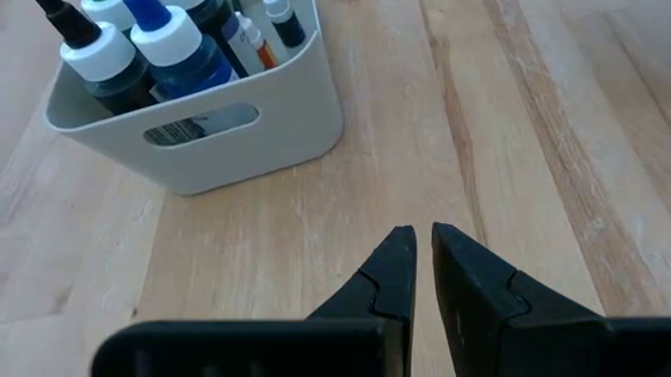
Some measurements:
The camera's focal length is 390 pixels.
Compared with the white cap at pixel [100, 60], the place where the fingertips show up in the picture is lower.
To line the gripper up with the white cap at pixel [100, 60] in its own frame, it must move 41 mm up.
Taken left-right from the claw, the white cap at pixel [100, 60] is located 142 mm to the left.
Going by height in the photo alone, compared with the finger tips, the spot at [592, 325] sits lower.
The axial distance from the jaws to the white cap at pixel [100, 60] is 86 mm.
